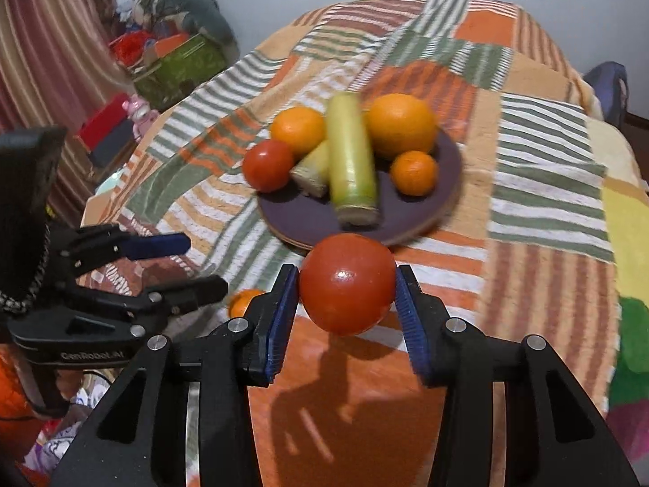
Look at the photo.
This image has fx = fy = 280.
For this image, determine the depth of the dark round plate at pixel (x=446, y=182). Answer in inches. Answer in JSON.
=> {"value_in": 8.4}
How much jaw opening does the red tomato at pixel (x=268, y=165) require, in inches? Answer in JSON.
=> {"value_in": 1.9}
What's the depth to the red tomato at pixel (x=268, y=165), in inches? Answer in JSON.
=> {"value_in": 9.0}
Say how far the dark round plate at pixel (x=446, y=182) is from the red tomato at pixel (x=268, y=165). Answer in inches. Answer in JSON.
=> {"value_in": 5.9}
